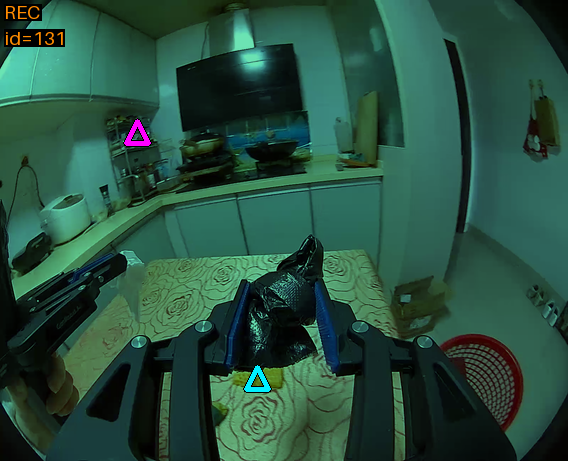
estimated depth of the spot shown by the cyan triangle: 0.24 meters.
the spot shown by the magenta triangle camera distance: 1.19 meters.
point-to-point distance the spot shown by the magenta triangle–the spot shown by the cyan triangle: 1.65 meters.
